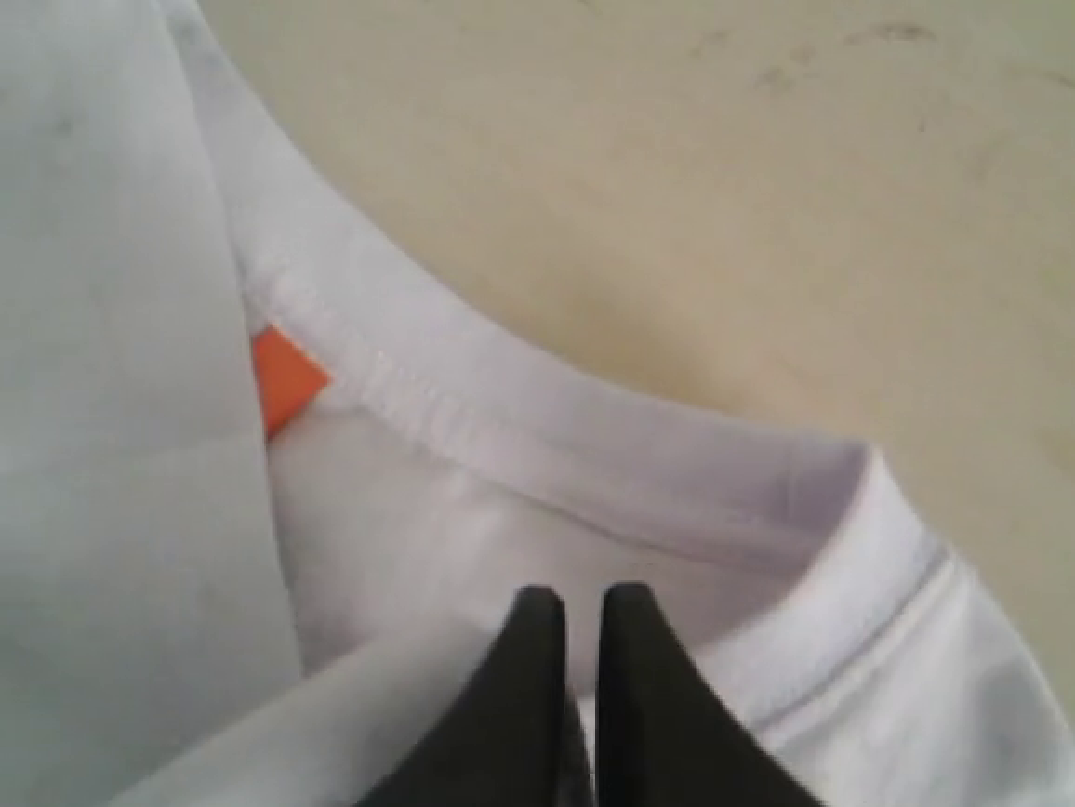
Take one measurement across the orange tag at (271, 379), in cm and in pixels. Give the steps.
True span ≈ 1.2 cm
Opposite edges: (253, 361), (302, 410)
Span in pixels = √((302 − 253)² + (410 − 361)²) = 69 px
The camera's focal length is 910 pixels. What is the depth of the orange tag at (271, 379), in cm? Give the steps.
Depth = focal length × true span ÷ span in pixels = 910 × 1.2 ÷ 69 = 15.8 cm
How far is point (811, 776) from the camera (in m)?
0.14
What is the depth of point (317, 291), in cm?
16.9
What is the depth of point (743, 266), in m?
0.17
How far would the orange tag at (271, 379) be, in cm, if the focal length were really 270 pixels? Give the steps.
Depth = focal length × true span ÷ span in pixels = 270 × 1.2 ÷ 69 = 4.7 cm
